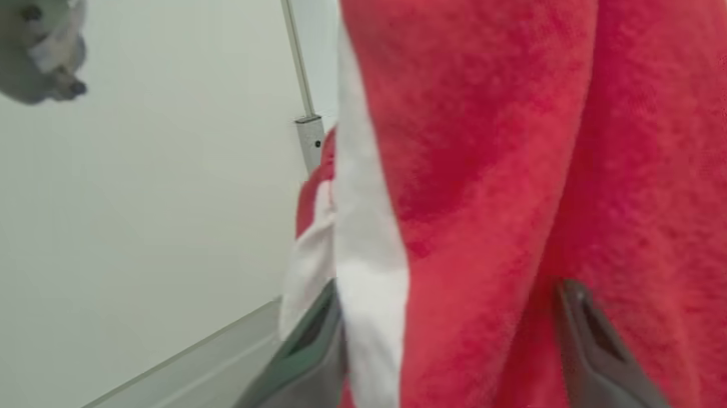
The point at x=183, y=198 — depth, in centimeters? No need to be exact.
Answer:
about 74 cm
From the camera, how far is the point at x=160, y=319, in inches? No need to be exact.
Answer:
about 29 in
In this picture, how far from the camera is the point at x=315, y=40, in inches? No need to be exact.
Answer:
about 33 in
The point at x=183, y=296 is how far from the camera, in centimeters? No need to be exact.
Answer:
about 76 cm
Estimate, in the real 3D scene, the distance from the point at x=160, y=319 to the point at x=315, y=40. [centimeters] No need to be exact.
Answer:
about 49 cm
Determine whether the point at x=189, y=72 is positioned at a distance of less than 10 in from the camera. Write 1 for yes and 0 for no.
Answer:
0
